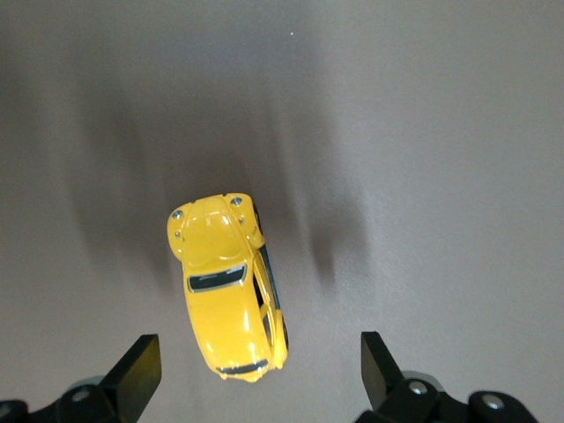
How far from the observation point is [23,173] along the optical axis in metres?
0.184

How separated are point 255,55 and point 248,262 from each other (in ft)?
0.342

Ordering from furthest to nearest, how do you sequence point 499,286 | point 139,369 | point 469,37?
point 499,286, point 469,37, point 139,369

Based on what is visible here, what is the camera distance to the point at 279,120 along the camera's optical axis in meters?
0.179

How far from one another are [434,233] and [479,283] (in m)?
0.040

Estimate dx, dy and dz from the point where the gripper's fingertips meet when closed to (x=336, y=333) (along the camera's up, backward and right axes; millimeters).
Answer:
(-10, -34, 41)

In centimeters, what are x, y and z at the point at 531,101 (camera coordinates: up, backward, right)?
(5.8, -17.5, 12.9)

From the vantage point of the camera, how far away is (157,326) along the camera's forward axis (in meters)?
0.198

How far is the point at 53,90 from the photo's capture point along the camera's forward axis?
0.582ft

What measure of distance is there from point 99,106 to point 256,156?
0.285ft

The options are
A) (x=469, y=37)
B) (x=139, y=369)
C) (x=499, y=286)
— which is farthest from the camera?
(x=499, y=286)

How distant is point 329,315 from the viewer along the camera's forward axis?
0.641ft

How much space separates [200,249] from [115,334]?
9.2cm

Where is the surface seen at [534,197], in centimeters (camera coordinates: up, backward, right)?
(0.8, -18.3, 13.6)

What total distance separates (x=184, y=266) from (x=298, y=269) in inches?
2.51

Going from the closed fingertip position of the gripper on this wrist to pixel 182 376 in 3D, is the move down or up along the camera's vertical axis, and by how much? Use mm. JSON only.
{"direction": "down", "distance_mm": 38}

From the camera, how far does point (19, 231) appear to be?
0.622 ft

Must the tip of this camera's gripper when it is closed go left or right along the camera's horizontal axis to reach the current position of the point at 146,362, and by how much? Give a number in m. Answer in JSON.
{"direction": "left", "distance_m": 0.044}

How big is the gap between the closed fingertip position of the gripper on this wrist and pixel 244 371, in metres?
0.019

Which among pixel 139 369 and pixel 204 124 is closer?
pixel 139 369

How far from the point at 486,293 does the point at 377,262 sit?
2.56 inches

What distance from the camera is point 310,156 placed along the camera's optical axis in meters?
0.182

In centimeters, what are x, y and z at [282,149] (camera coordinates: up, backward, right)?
(3.4, -18.1, -0.1)

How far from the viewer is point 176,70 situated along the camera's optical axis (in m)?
0.175

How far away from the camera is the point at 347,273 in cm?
19.2

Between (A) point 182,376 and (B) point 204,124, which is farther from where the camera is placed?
(A) point 182,376

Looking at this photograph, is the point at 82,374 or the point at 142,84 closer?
the point at 142,84
